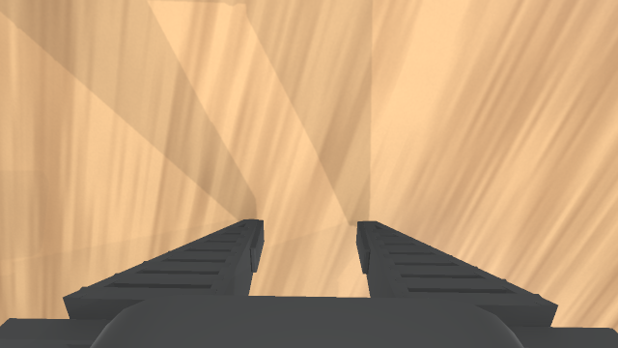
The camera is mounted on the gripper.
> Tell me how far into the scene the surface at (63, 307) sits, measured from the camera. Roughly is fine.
~5 inches.
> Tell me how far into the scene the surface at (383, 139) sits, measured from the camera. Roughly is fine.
~4 inches.
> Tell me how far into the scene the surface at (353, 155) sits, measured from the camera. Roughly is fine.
~4 inches.
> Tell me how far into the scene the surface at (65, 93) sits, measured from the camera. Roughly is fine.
~4 inches.
